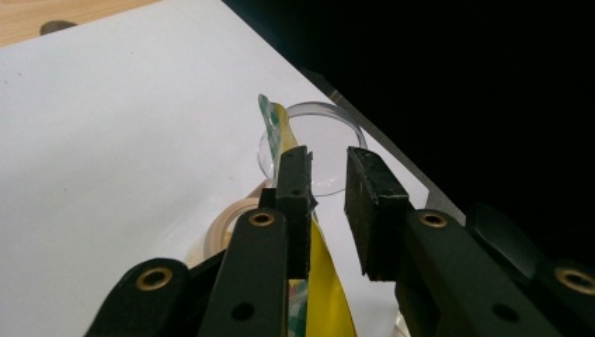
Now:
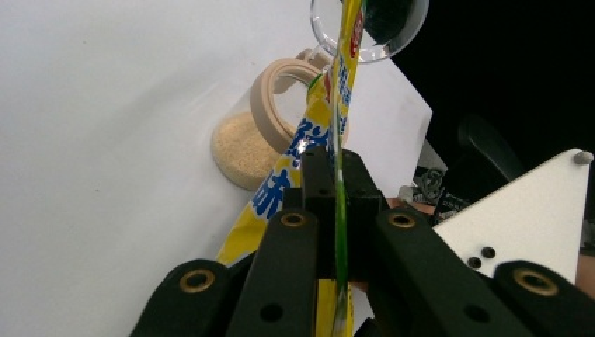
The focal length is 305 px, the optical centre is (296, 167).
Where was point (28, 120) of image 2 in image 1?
out of view
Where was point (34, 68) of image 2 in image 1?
[15, 224]
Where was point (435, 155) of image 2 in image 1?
[456, 210]
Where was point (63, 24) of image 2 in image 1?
[49, 176]
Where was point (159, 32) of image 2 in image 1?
[138, 165]
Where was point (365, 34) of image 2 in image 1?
[319, 169]
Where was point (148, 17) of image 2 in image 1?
[129, 152]
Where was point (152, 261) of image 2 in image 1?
out of view
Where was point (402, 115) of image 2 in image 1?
hidden
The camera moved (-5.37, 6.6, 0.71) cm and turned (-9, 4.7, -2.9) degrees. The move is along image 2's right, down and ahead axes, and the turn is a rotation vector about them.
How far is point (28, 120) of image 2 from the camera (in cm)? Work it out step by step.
Match in image 1: out of view, so can't triangulate
Depth by eye: about 19.8 cm
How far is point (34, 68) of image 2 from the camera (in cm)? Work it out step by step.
Match in image 1: (15, 224)
Lens distortion: small
Without the rotation = (15, 224) rotated by (9, -4.7, 2.9) degrees = (-32, 162)
Parallax in y = 162 - 68 = 94 px
Pixels from centre = 162 - 167 = -5 px
Depth = (focal length * move down - pixels from centre * move ahead) / parallax = (305 * 6.6 - (-5) * 0.71) / 94 = (2013 - (-3.55)) / 94 = 2016.55 / 94 = 21.5 cm
